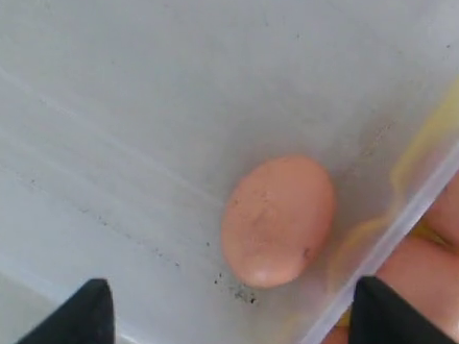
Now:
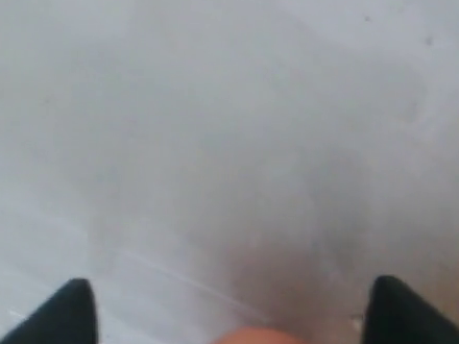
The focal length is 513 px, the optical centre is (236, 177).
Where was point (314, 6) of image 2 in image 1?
[286, 70]
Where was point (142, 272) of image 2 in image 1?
[205, 224]
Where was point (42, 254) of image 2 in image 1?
[151, 214]
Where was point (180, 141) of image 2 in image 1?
[225, 142]
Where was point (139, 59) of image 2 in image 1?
[204, 100]
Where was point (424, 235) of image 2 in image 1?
[363, 191]
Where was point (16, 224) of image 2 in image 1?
[138, 196]
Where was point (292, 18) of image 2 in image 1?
[276, 76]
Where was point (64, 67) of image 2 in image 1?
[168, 106]
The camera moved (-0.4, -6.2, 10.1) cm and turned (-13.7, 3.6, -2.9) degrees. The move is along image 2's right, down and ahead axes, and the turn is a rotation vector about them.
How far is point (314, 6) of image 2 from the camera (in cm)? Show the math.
Match in image 1: (286, 70)
Lens distortion: small
Corrected for the turn = (286, 70) rotated by (13.7, -3.6, 2.9) degrees = (265, -64)
Disparity in y = -64 − 6 = -70 px
Pixels from centre = -64 − 177 = -241 px
Depth = (focal length × move down − pixels from centre × move ahead) / disparity = (513 × (-6.2) − (-241) × 10.1) / (-70) = (-3180.6 − (-2434.1)) / (-70) = -746.5 / (-70) = 10.7 cm
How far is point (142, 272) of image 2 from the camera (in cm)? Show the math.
Match in image 1: (205, 224)
Lens distortion: small
Corrected for the turn = (205, 224) rotated by (13.7, -3.6, 2.9) degrees = (173, 98)
Disparity in y = 98 − 272 = -174 px
Pixels from centre = 98 − 177 = -79 px
Depth = (focal length × move down − pixels from centre × move ahead) / disparity = (513 × (-6.2) − (-79) × 10.1) / (-174) = (-3180.6 − (-797.9)) / (-174) = -2382.7 / (-174) = 13.7 cm
